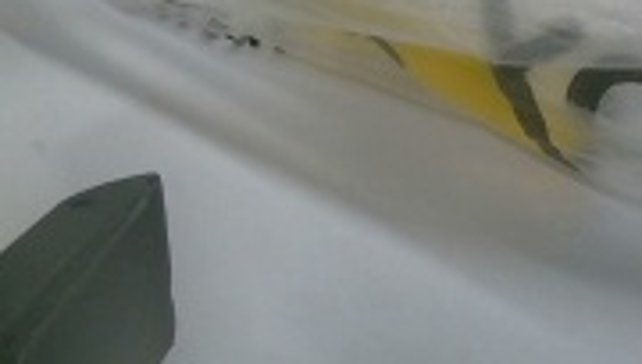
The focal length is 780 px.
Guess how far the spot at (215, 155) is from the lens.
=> Somewhere near 20.5 cm.
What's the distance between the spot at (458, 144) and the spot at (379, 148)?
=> Approximately 2.0 cm.
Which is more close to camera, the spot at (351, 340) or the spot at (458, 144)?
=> Should be the spot at (351, 340).
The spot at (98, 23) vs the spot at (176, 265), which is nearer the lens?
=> the spot at (176, 265)
